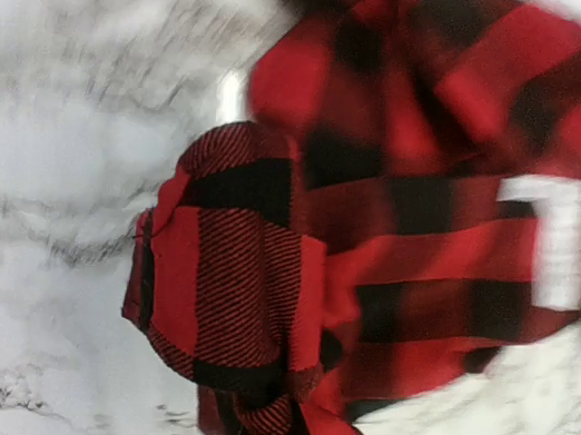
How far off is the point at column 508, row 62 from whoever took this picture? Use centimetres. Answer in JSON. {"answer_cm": 17.1}
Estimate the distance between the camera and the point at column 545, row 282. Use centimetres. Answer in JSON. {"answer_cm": 17.7}
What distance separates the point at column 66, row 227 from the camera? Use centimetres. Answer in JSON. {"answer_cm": 15.2}
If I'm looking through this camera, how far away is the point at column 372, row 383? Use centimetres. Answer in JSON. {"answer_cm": 17.5}
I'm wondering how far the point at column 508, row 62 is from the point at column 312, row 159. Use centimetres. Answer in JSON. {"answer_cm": 12.5}
